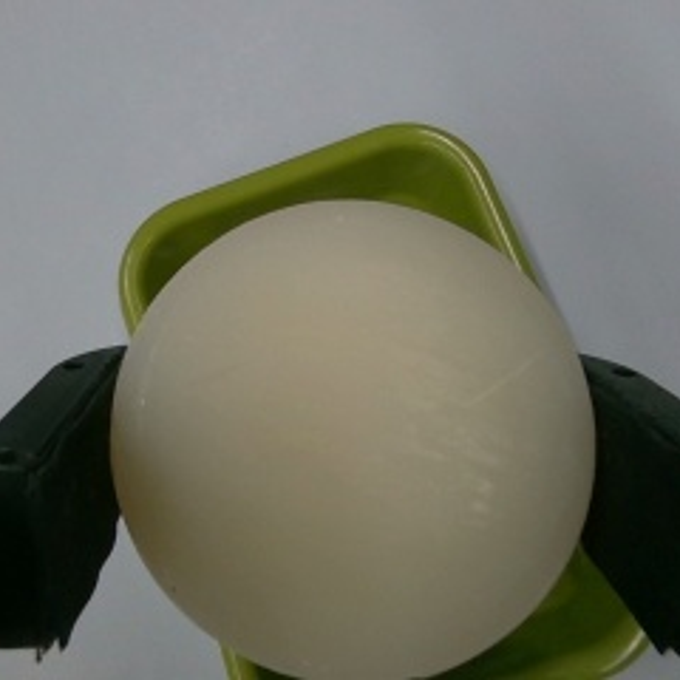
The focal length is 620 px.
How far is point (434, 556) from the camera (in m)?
0.075
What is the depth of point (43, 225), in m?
0.194
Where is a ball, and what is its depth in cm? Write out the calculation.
Pixel: (355, 426)
Edge pixels: (111, 440), (593, 440)
Apparent span = 593 - 111 = 482 px
True span ≈ 6.4 cm
Distance from the camera = focal length * true span / apparent span = 620 * 6.4 / 482 = 8.2 cm
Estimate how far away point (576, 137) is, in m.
0.180
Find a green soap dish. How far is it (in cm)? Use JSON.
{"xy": [403, 162], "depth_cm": 15.1}
